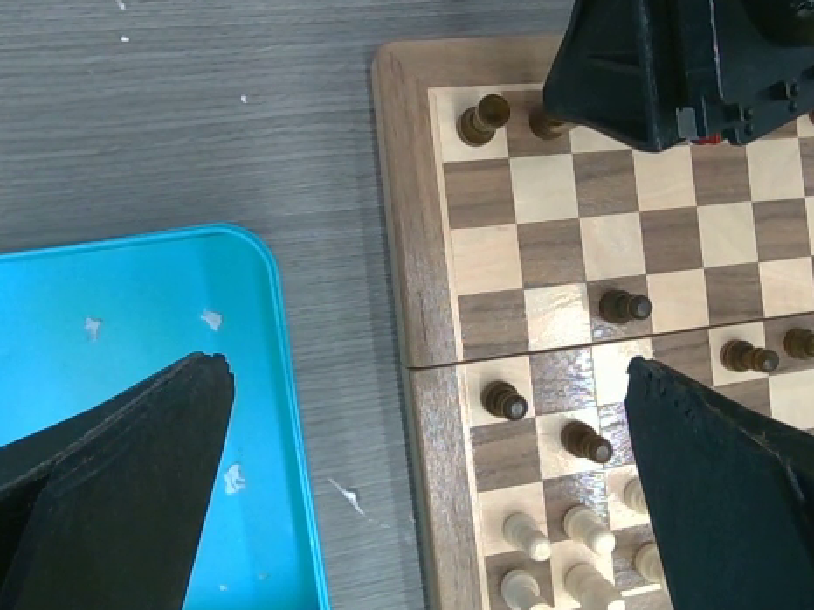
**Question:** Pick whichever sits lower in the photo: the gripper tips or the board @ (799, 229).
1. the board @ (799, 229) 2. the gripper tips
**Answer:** 2

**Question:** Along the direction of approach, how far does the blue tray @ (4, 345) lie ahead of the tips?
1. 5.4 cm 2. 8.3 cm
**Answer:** 2

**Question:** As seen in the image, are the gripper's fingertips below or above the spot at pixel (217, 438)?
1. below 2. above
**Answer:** 2

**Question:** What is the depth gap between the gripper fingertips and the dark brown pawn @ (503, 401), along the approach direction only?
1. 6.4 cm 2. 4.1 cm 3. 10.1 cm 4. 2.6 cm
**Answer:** 1

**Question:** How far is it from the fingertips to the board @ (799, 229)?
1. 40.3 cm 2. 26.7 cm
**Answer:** 2

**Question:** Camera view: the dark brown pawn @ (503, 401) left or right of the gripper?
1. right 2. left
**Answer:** 1

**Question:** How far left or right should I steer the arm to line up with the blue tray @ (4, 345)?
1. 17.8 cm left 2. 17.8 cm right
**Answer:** 1

